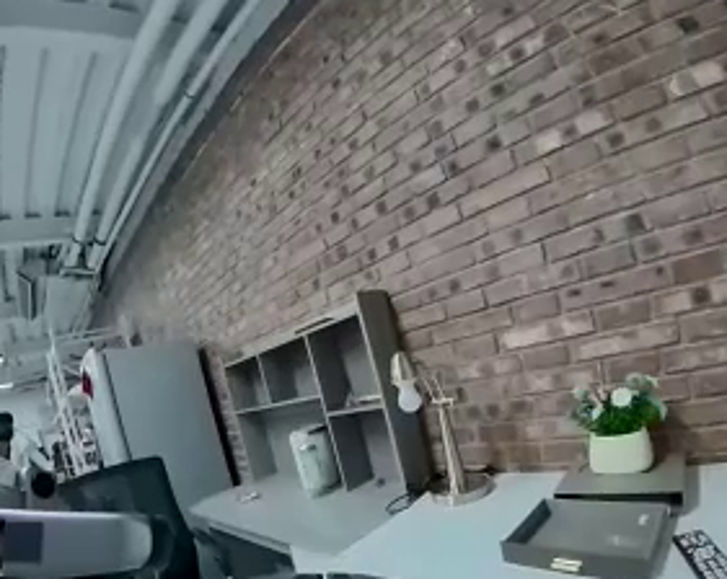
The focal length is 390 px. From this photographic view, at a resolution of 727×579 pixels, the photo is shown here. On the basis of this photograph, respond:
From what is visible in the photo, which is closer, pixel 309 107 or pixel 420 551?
pixel 420 551

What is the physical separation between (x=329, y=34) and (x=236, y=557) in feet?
6.161

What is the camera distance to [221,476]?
70.03 inches

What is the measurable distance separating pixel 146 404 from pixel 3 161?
1.912m

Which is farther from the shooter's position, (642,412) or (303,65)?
(303,65)

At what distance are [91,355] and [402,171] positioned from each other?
1.606m

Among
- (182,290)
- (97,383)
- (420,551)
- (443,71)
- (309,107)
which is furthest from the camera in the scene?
(182,290)

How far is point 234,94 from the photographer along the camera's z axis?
5.756 ft

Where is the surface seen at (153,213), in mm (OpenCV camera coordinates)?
(-1376, -559, 2459)

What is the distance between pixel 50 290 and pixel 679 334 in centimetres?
437.6

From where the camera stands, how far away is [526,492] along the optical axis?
79.0cm

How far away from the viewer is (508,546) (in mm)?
531

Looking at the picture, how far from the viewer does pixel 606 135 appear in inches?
31.78

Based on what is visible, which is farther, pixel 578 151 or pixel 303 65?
pixel 303 65

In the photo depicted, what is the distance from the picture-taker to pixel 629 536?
49.2 centimetres

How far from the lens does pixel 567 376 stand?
2.844 ft

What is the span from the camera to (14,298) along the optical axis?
3339mm

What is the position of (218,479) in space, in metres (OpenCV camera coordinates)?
(-0.744, 0.957, 1.760)

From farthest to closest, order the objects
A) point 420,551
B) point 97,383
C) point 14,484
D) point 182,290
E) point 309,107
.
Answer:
point 182,290, point 97,383, point 309,107, point 420,551, point 14,484

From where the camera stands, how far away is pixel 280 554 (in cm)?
94.4

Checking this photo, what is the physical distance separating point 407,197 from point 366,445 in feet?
2.627

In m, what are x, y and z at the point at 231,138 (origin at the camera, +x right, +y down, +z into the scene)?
(-0.592, -0.720, 1.774)

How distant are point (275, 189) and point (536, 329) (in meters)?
1.112
